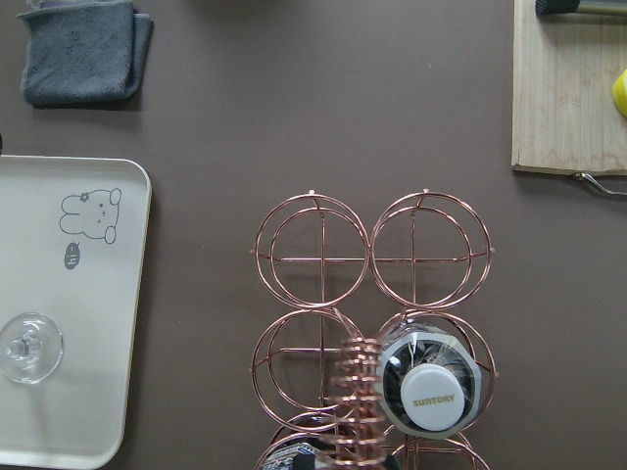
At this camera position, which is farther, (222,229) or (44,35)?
(44,35)

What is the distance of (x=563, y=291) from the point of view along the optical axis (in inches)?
17.57

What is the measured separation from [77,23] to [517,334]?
22.66 inches

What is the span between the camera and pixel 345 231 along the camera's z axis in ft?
1.530

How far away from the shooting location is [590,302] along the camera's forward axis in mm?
443

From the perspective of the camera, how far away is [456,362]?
0.965ft

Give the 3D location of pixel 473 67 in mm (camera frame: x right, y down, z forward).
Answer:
(172, -184, 491)

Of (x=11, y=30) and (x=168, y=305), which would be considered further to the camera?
(x=11, y=30)

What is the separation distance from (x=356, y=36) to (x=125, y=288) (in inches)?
14.37

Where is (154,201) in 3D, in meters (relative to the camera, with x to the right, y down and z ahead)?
(-0.168, -0.038, 0.481)

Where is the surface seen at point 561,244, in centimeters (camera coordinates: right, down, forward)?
(24.7, 0.7, 45.4)

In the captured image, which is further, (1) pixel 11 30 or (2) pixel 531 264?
(1) pixel 11 30

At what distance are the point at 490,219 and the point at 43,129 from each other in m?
0.488

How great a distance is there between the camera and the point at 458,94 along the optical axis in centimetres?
48.7

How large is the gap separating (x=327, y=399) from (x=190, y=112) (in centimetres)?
33.1

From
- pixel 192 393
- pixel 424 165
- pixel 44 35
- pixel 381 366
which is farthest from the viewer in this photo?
pixel 44 35

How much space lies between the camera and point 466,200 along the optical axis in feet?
1.532

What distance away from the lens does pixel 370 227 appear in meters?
0.466

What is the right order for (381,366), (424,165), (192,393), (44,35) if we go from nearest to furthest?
(381,366)
(192,393)
(424,165)
(44,35)

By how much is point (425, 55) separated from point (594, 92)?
178 mm

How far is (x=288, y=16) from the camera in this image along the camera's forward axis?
0.512 m

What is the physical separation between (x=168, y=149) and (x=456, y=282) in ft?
1.086

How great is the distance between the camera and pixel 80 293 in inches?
18.30
